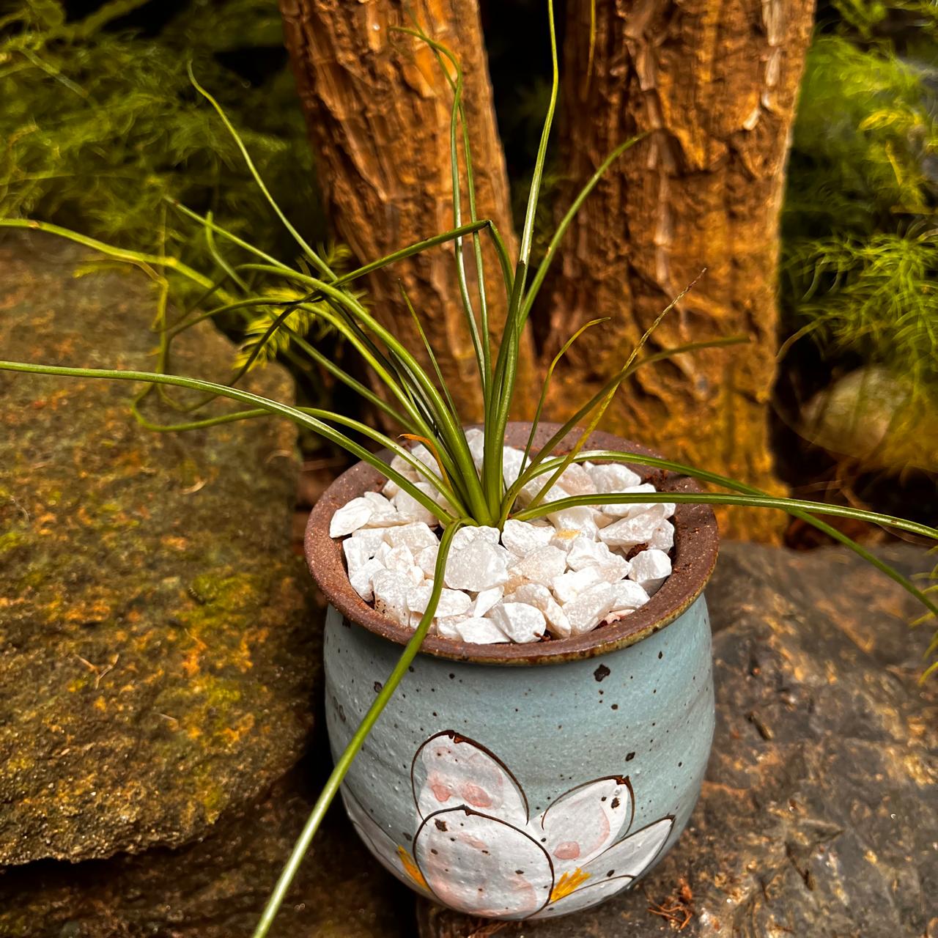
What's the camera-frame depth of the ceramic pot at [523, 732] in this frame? Maybe 0.285 metres.
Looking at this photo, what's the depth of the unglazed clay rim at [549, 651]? 0.273 metres from the camera.
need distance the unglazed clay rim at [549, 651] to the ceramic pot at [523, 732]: 0.023 metres
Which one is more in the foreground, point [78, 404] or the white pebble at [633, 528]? The white pebble at [633, 528], it seems.
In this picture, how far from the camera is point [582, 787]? I'd estimate 0.291 metres.
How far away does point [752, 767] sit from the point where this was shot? Close to 0.367 metres.
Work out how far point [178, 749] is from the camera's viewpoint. 0.344 metres.
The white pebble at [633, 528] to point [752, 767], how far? Close to 0.096 metres.
